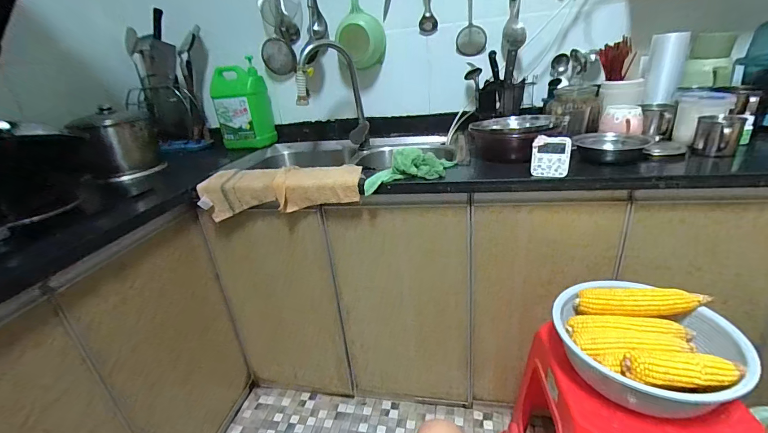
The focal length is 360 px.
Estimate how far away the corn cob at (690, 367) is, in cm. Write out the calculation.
Endpoints: (622, 370), (744, 370)
True size ≈ 18.5 cm
Apparent size = 744 − 622 = 122 px
Distance = focal length × true size ÷ apparent size = 360 × 18.5 ÷ 122 = 54.6 cm
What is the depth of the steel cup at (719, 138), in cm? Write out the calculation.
Endpoints: (693, 135), (741, 135)
True size ≈ 10.6 cm
Apparent size = 741 − 693 = 48 px
Distance = focal length × true size ÷ apparent size = 360 × 10.6 ÷ 48 = 79.5 cm
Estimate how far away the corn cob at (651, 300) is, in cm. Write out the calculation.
Endpoints: (575, 299), (705, 304)
True size ≈ 25.5 cm
Apparent size = √((705 − 575)² + (304 − 299)²) = 130 px
Distance = focal length × true size ÷ apparent size = 360 × 25.5 ÷ 130 = 70.6 cm
